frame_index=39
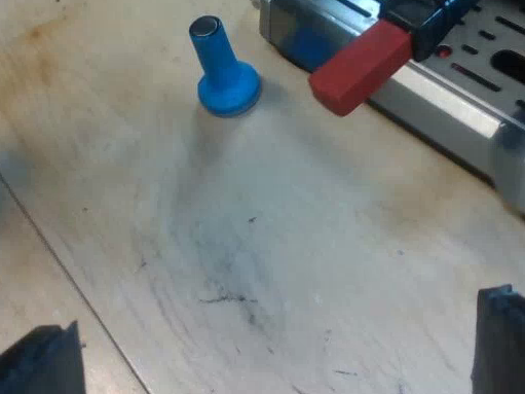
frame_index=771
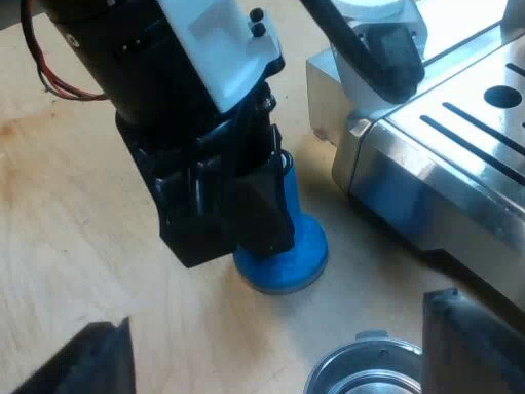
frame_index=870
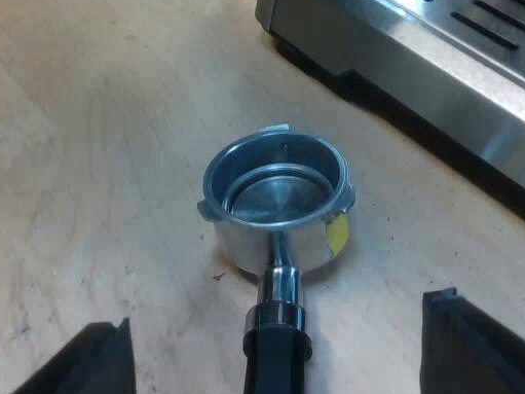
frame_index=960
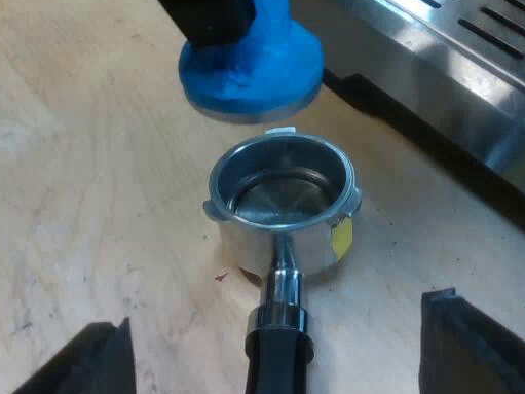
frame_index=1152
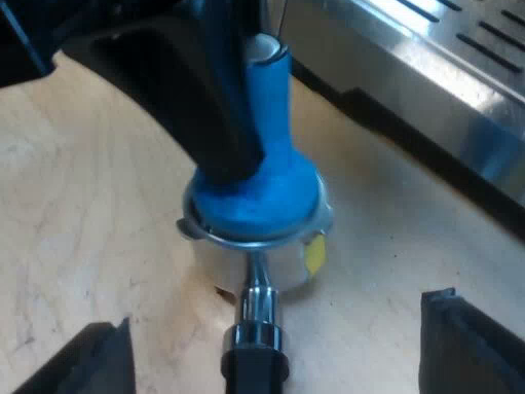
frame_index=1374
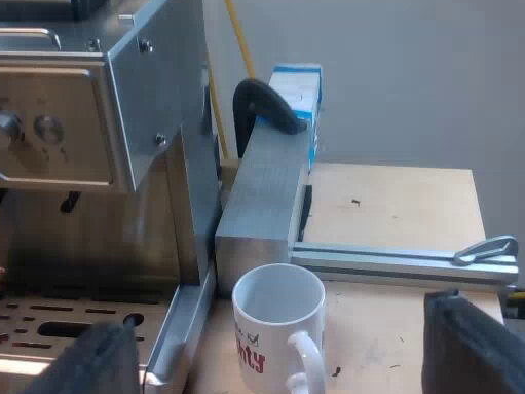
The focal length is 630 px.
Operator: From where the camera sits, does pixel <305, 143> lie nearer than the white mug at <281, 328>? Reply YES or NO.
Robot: NO
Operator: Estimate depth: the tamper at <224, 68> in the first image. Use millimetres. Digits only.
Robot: 473
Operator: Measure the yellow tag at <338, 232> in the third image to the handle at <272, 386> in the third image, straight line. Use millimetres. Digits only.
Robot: 67
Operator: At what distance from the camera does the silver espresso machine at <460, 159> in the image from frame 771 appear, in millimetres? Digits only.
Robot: 296
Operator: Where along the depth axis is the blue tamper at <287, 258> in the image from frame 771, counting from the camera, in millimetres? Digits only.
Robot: 318
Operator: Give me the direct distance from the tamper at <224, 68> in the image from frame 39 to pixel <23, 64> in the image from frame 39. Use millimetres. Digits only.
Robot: 232
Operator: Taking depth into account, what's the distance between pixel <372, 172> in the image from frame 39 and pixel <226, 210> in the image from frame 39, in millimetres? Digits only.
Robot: 106
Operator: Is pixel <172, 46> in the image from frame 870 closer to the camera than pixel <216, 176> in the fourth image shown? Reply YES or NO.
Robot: NO
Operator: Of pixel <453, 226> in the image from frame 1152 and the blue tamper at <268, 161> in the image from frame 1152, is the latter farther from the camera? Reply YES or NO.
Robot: NO
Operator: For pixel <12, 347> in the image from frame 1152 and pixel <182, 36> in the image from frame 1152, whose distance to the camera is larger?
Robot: pixel <12, 347> in the image from frame 1152
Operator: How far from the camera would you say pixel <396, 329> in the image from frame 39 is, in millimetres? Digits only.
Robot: 369
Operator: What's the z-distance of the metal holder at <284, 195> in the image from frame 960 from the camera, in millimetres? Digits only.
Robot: 276
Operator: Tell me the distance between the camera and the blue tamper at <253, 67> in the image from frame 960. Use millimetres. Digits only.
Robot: 201
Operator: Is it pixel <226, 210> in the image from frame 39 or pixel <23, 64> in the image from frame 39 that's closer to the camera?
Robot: pixel <226, 210> in the image from frame 39
